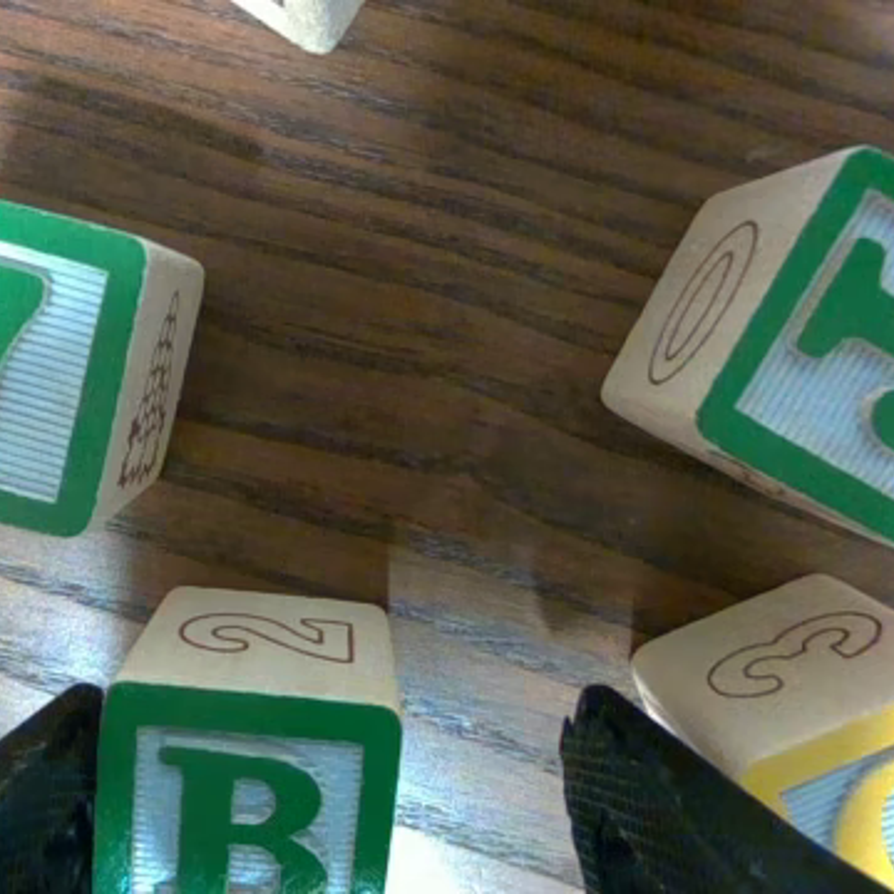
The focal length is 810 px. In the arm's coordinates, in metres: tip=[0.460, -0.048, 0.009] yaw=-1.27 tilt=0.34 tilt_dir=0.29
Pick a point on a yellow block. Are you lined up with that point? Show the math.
Yellow block: at (875, 743)
Going straight down, the gripper lands at: (322, 733)
Offset right in the picture ≈ 0.055 m
Offset up in the picture ≈ 0.006 m
Picture right, in the arm's axes = (cos(yaw), sin(yaw)) = (cos(-1.27), sin(-1.27)) = (0.296, -0.955)
Picture up, in the arm's axes = (-sin(yaw), cos(yaw)) = (0.955, 0.296)
Move = offset right * picture right + offset up * picture up = 0.055 * (0.296, -0.955) + 0.006 * (0.955, 0.296) = (0.022, -0.051) m
Goal = tip + move = (0.460, -0.048) + (0.022, -0.051) = (0.482, -0.099) m
Length of the move = sqrt(0.022^2 + (-0.051)^2) = 0.056 m
Lined up (within 0.02 m)? 0.056 >= 0.02, so no
